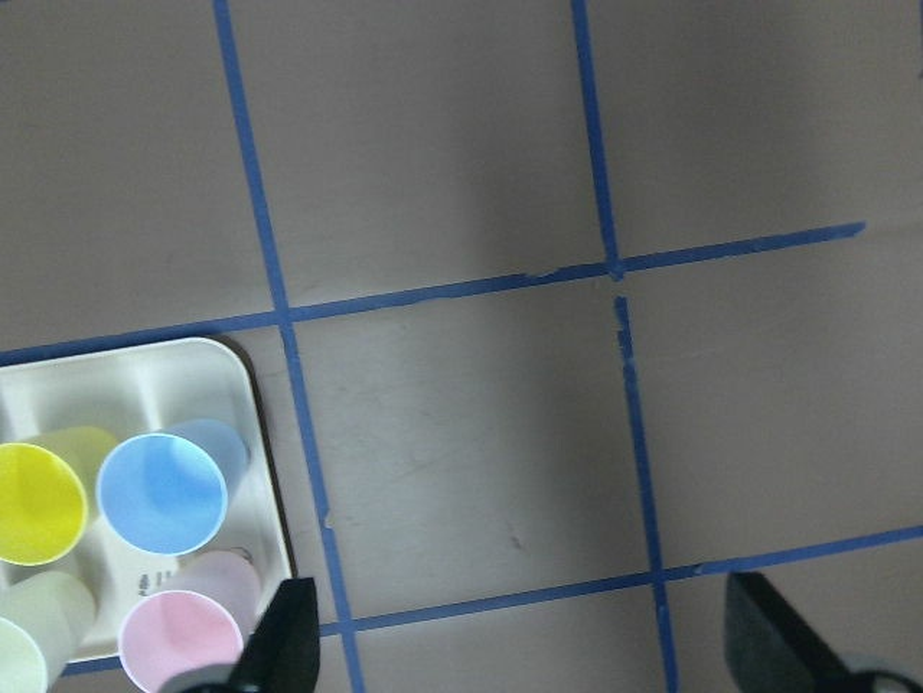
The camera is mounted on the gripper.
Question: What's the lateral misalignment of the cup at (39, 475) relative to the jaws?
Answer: Estimate: 30.8 cm to the left.

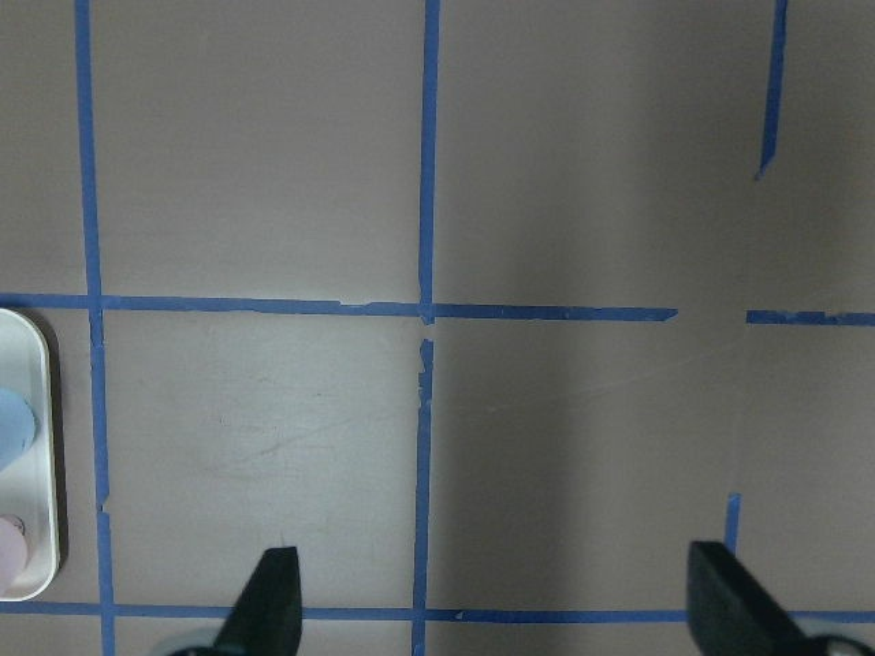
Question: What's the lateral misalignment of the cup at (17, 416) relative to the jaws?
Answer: Estimate: 31.6 cm to the left.

